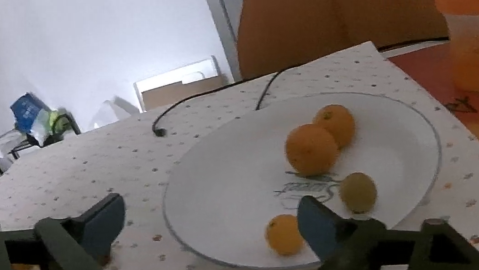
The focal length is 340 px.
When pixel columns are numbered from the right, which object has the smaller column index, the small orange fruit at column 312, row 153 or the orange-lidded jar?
the orange-lidded jar
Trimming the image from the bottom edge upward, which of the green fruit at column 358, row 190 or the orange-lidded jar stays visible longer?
the orange-lidded jar
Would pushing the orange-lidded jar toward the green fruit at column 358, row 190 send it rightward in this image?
no
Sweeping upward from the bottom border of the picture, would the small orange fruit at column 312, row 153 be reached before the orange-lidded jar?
yes
